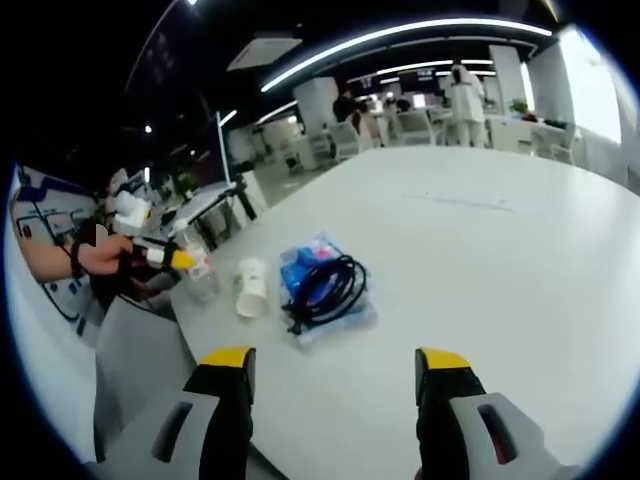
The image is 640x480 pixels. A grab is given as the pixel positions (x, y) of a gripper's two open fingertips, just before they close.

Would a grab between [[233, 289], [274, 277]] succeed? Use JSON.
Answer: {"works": true}

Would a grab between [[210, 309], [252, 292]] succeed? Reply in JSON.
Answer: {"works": false, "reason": "finger_hits_object"}

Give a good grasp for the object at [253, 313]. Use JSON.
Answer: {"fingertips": [[234, 293], [272, 280]]}

